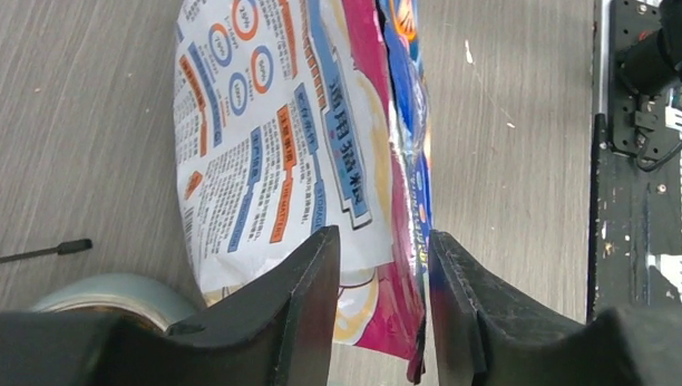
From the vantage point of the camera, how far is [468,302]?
3.36 inches

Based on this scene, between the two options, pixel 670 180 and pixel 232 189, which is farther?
pixel 670 180

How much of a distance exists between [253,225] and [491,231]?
0.929ft

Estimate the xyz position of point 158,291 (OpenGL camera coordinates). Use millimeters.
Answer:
(-136, -74, -381)

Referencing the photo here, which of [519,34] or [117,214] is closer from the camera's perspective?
[117,214]

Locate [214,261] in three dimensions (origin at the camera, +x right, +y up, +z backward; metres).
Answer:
(-0.064, -0.035, -0.258)

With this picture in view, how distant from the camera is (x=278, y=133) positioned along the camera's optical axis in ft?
0.81

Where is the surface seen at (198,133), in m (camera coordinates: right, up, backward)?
(-0.093, 0.040, -0.327)

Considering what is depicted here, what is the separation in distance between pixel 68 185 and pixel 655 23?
636mm

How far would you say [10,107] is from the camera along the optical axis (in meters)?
0.41

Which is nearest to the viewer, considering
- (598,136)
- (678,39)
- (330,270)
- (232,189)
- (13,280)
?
(330,270)

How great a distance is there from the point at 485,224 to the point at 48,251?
36.5 cm

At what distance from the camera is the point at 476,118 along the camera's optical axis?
47.9cm

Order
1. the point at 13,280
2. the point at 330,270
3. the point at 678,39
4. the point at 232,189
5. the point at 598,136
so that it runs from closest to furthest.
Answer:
1. the point at 330,270
2. the point at 232,189
3. the point at 13,280
4. the point at 678,39
5. the point at 598,136

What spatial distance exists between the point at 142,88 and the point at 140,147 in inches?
2.11

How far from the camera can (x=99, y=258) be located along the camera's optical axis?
40.0 cm

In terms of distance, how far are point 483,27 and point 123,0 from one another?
13.94 inches

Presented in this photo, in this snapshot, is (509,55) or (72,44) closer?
(72,44)

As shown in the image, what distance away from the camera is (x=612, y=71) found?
511 millimetres

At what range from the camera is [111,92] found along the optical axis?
0.43 meters

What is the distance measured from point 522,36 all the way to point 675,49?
0.499ft

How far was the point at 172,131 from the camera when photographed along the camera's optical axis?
42.9 centimetres

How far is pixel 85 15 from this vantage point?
43.9 cm
